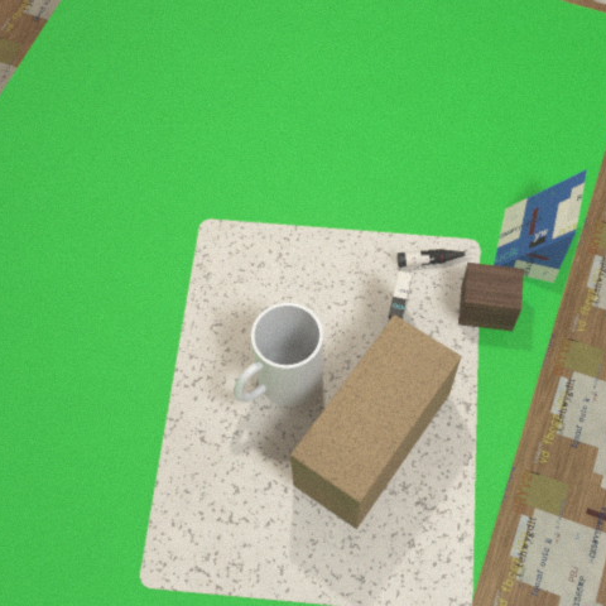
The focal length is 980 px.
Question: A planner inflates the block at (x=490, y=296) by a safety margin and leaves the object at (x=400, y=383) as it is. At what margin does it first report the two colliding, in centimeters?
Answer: 7.8cm

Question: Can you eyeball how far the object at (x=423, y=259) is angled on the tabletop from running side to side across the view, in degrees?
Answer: 6 deg

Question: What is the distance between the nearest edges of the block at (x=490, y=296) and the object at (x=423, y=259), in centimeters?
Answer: 3.2cm

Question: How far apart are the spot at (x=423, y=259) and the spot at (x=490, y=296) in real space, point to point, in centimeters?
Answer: 10.7cm

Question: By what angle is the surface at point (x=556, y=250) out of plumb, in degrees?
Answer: 0 deg

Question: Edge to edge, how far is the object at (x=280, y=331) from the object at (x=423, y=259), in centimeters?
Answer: 14.9cm

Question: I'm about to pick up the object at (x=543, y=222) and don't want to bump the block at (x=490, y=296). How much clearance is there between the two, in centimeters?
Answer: 2.6cm

